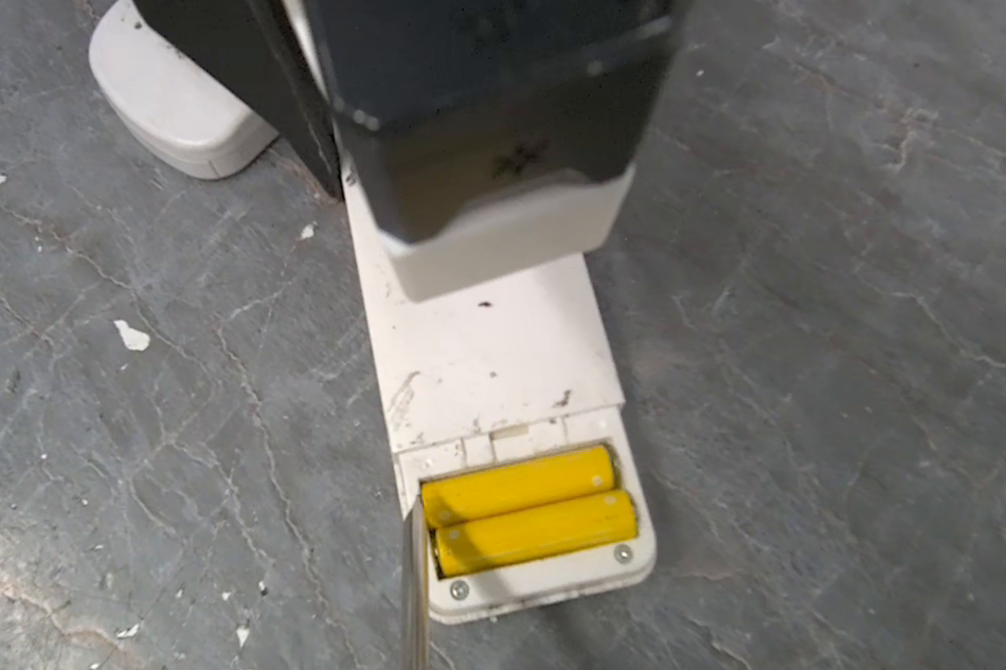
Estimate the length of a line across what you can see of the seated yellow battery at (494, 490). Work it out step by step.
True span ≈ 4.3 cm
Edges: (425, 506), (613, 465)
Apparent span = √((613 - 425)² + (506 - 465)²) = 192 px
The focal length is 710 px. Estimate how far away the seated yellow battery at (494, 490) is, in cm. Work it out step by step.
Distance from the camera = focal length × true span / apparent span = 710 × 4.3 / 192 = 15.9 cm
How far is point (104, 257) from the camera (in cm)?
19.7
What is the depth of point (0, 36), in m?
0.22
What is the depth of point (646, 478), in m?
0.17
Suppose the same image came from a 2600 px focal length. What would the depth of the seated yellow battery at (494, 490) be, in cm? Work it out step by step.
Distance from the camera = focal length × true span / apparent span = 2600 × 4.3 / 192 = 58.2 cm
